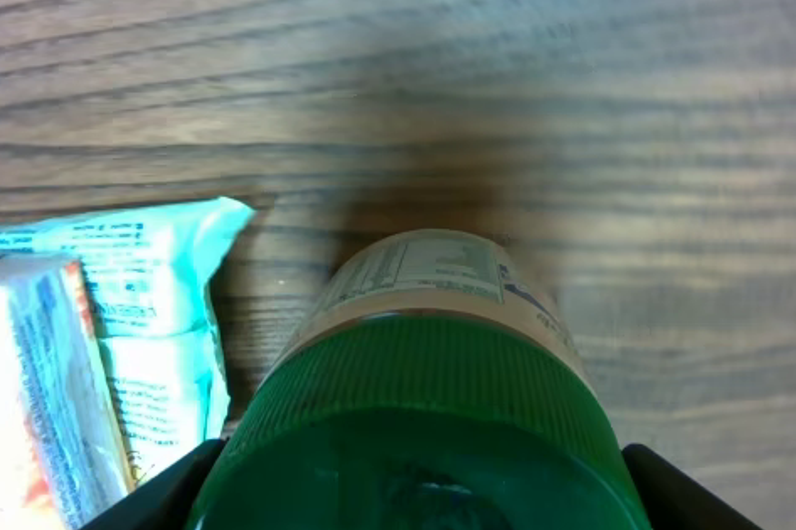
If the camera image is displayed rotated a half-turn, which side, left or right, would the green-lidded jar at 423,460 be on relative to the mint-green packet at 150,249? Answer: left
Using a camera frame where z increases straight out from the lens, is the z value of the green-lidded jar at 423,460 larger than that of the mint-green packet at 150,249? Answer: no
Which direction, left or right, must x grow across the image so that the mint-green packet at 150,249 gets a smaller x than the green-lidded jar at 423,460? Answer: right
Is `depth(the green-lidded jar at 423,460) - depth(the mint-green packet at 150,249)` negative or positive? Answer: negative
